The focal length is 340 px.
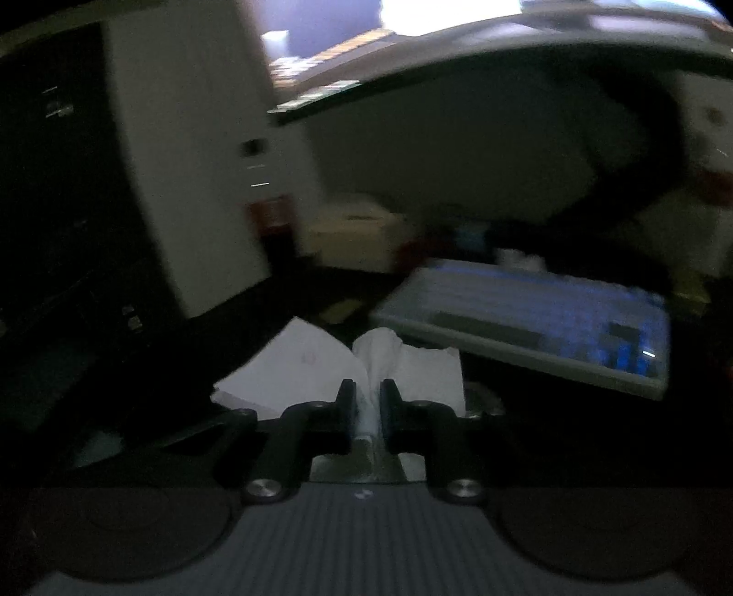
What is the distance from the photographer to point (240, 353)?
40.4 centimetres

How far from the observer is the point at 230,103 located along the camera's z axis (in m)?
0.79

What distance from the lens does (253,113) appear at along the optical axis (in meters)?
0.75

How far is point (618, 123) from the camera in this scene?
32.0 centimetres

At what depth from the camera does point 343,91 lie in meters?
0.30

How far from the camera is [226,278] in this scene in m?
1.16

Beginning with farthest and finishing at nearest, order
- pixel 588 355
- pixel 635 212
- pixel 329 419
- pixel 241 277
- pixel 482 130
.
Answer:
pixel 241 277 > pixel 482 130 > pixel 635 212 > pixel 588 355 > pixel 329 419

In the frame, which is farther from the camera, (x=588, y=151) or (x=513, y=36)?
(x=588, y=151)

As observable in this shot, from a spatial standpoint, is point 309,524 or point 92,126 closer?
point 309,524

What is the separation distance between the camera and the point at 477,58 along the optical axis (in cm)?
21.1

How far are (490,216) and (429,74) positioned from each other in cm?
33.6

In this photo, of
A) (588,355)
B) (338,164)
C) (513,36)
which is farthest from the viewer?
(338,164)

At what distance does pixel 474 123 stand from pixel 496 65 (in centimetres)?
29.5

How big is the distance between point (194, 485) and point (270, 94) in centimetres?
43.9

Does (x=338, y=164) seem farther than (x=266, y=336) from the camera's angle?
Yes

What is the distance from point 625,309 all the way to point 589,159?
0.25m

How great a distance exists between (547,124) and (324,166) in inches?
19.37

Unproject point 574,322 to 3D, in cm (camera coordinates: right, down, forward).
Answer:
(19.8, 1.9, 27.4)

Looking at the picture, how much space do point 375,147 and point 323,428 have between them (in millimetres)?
631

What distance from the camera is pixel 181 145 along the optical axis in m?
0.95

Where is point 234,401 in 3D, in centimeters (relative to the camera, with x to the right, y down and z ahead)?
(-6.1, 4.7, 15.1)

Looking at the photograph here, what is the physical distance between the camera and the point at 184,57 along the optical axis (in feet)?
2.54

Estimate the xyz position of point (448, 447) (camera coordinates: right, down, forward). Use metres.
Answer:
(0.019, 0.032, 0.068)
